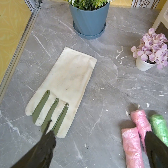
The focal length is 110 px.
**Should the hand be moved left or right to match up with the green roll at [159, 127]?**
right

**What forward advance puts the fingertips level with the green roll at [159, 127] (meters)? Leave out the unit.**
0.127

